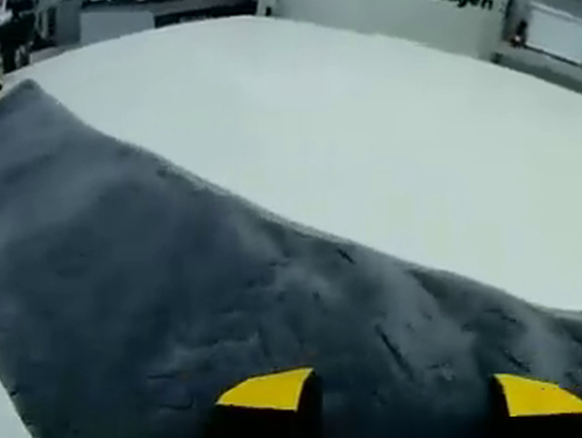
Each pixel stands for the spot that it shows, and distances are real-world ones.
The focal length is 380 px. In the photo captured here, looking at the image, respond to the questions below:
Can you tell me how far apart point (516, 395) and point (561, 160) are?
0.36 metres

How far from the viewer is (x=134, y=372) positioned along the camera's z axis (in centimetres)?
13.8

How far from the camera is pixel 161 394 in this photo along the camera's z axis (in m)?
0.13

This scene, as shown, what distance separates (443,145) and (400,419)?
0.28m

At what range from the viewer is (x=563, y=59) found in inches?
60.10

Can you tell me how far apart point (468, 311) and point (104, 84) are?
0.53 meters

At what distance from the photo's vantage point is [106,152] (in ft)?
0.96

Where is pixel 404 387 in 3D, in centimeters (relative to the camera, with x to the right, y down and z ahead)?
(4.1, 6.6, 13.2)

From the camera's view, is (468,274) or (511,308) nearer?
(511,308)

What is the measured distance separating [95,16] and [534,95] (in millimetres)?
2915

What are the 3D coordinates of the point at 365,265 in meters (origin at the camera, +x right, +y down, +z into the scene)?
(0.038, 0.024, 0.193)

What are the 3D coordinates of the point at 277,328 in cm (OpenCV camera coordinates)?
(-0.7, 4.7, 16.0)

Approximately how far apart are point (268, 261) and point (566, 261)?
190 mm

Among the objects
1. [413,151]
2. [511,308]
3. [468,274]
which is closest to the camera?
[511,308]

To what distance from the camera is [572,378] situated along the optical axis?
12.1 cm

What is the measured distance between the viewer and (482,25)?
2.03m

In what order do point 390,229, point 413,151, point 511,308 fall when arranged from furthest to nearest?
1. point 413,151
2. point 390,229
3. point 511,308

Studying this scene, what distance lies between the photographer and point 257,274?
187mm

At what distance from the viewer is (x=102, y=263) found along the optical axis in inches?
7.40

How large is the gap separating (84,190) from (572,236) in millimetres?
359

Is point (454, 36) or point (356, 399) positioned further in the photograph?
point (454, 36)

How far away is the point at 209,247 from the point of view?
20.2 centimetres

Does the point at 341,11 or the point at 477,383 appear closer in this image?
the point at 477,383
